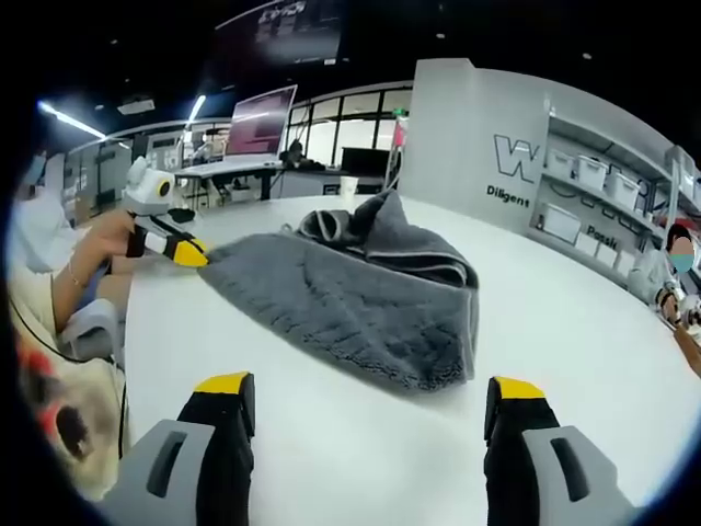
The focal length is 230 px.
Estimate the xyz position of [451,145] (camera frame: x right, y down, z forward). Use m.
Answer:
(1.039, -1.476, 2.255)

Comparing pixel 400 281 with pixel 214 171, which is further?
pixel 214 171

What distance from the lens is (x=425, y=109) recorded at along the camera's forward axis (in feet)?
7.303

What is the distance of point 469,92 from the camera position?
187.8cm

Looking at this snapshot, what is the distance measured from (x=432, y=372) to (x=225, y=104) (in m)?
6.153

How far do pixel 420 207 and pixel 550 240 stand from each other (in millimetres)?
1577

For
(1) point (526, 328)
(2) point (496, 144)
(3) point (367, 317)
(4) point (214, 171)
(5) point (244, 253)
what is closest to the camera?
(3) point (367, 317)

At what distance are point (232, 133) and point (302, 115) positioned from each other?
4.941 metres

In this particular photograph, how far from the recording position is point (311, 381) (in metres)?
0.152

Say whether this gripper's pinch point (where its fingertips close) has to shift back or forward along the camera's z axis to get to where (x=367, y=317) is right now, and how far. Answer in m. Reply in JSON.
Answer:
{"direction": "forward", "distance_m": 0.083}

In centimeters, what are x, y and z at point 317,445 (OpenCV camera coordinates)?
(-2.7, 10.3, 10.8)

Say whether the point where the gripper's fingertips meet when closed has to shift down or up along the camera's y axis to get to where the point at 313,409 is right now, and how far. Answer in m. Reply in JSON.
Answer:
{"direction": "down", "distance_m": 0.035}

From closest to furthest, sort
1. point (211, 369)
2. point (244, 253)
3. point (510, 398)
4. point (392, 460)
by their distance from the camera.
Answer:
point (510, 398) → point (392, 460) → point (211, 369) → point (244, 253)

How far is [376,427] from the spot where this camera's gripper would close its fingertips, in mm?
45

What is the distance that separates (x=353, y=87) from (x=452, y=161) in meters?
2.562

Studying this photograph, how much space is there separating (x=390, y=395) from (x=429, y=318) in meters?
0.086

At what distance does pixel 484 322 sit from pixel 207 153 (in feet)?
15.729

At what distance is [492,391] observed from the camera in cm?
8.6

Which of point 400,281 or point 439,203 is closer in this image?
point 400,281

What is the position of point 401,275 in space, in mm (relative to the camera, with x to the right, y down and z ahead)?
(48, 4, 280)

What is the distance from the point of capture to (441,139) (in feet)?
7.488

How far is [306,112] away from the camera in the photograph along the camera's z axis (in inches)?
168.77

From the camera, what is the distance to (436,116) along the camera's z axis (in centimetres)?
220.5

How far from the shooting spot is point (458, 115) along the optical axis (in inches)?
81.73

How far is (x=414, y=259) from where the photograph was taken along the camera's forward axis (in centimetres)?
30.0

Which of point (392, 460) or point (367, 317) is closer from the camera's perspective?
point (392, 460)

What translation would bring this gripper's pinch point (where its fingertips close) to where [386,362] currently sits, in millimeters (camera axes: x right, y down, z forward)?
(6, 10, 32)
